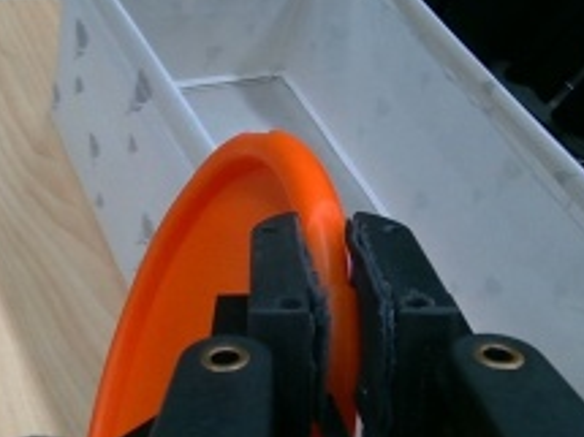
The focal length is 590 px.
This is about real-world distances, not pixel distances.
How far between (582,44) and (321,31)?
5.455 ft

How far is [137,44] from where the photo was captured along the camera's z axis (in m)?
0.334

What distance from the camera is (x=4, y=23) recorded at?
22.74 inches

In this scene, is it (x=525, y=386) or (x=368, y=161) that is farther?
(x=368, y=161)

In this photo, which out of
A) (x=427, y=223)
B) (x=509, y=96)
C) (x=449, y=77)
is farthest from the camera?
(x=427, y=223)

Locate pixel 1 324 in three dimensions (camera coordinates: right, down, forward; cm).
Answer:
(-20.2, 7.4, 40.4)

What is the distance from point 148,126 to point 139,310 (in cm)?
15.0

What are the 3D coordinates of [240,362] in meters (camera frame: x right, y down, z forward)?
(-0.006, 0.018, 0.073)

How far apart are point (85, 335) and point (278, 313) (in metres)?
0.378

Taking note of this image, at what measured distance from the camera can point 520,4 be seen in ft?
6.081

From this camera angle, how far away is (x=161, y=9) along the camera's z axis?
20.32 inches

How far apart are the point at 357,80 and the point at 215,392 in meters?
0.552

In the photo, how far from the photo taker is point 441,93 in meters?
0.515

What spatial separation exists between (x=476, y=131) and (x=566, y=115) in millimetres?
1794

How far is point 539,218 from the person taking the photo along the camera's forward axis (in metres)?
0.470

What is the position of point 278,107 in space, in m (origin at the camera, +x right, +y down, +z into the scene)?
(-0.015, -0.121, 0.641)

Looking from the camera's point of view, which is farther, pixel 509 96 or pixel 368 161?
pixel 368 161

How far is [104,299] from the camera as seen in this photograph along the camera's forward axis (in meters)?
0.442

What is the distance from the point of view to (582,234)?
0.444 meters

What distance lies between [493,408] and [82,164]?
1.486 ft

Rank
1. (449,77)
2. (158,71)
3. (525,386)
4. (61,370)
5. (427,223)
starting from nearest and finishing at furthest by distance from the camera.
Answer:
(525,386), (158,71), (61,370), (449,77), (427,223)

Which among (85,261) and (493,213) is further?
(493,213)

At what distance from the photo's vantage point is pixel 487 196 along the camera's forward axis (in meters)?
0.504
